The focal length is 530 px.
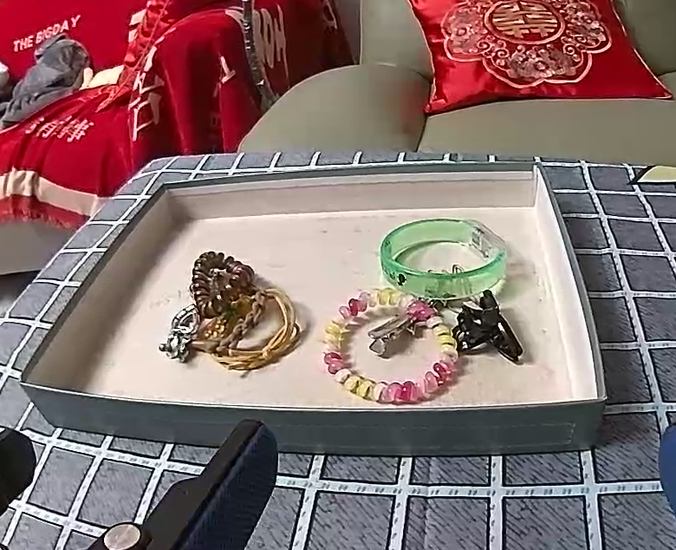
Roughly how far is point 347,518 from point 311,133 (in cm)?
57.9

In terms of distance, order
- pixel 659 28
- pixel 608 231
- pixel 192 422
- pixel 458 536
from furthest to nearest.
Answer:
1. pixel 659 28
2. pixel 608 231
3. pixel 192 422
4. pixel 458 536

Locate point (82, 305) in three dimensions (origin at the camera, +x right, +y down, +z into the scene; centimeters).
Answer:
(-16.4, 1.8, 31.1)

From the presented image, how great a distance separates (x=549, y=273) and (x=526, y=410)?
0.439 feet

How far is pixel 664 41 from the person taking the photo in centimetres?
94.4

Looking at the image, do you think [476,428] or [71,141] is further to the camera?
[71,141]

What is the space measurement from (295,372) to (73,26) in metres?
1.64

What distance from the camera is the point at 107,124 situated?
100.0 centimetres

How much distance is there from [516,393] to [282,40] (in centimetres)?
112.0

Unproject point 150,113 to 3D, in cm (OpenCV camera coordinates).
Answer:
(-34.4, -27.9, 88.0)

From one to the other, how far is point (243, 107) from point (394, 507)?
2.614 ft

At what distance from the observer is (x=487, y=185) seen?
0.36m

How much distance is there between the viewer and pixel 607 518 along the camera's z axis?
0.17 m

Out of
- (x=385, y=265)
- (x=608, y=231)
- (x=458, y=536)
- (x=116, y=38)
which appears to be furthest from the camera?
(x=116, y=38)

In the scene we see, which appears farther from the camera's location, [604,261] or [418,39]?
[418,39]

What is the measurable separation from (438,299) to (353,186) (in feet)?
0.43

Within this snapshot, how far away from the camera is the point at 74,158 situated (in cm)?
100.1

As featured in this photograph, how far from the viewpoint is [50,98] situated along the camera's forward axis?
1260 millimetres

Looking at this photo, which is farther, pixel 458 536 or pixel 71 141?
pixel 71 141

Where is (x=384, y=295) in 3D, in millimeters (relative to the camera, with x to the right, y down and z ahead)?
(25, 11, 283)

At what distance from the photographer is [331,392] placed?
25.5 centimetres

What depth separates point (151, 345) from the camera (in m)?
0.30

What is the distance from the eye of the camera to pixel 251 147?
2.327 feet
